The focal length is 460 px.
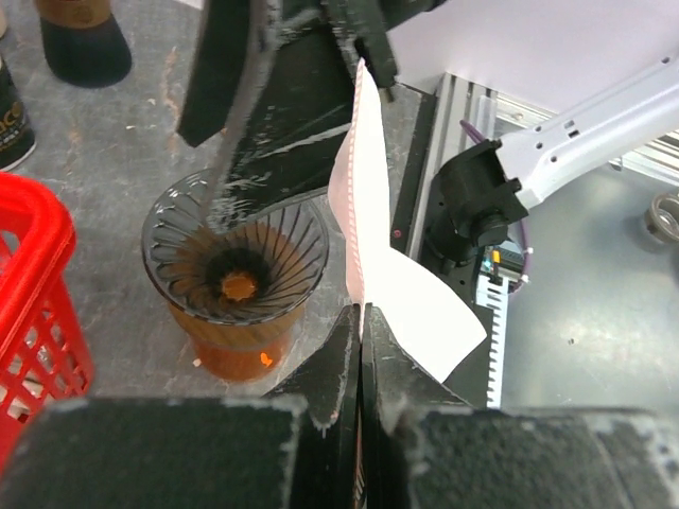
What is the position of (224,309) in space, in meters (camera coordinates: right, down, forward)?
(-0.074, 0.035, 0.302)

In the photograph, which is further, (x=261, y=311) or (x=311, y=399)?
(x=261, y=311)

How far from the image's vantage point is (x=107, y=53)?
0.533m

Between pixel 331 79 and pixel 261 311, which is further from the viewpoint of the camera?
pixel 261 311

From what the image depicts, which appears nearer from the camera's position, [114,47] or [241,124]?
[241,124]

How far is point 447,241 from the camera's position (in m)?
0.510

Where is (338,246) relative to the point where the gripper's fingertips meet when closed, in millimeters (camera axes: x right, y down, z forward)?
(-8, -28, 377)

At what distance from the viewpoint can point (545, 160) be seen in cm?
39.7

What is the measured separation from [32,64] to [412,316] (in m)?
0.601

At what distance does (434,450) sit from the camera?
0.031 metres

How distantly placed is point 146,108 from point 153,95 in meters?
0.022

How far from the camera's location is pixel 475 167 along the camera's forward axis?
433 millimetres

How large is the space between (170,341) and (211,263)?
0.486ft

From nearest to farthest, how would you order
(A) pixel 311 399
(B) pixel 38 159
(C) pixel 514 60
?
(A) pixel 311 399
(B) pixel 38 159
(C) pixel 514 60

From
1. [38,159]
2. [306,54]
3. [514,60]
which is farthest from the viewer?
[514,60]

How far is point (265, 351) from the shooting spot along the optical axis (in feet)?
1.286

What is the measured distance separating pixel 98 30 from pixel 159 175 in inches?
6.57

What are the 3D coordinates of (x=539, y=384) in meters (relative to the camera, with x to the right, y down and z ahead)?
(0.223, 0.145, 0.495)

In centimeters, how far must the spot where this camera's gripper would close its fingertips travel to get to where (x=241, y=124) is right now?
7.9

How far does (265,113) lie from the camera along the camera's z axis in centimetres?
16.6

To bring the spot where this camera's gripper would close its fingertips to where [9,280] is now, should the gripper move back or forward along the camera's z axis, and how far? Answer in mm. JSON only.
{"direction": "forward", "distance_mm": 52}

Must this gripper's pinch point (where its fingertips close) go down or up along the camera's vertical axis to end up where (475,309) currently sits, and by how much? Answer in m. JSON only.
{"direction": "down", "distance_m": 0.044}

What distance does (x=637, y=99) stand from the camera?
361 millimetres

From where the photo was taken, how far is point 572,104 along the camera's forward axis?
0.690 m

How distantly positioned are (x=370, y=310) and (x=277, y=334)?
8.16 inches

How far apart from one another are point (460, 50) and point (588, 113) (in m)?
0.334

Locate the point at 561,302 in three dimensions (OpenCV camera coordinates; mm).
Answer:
(276, 60, 552)
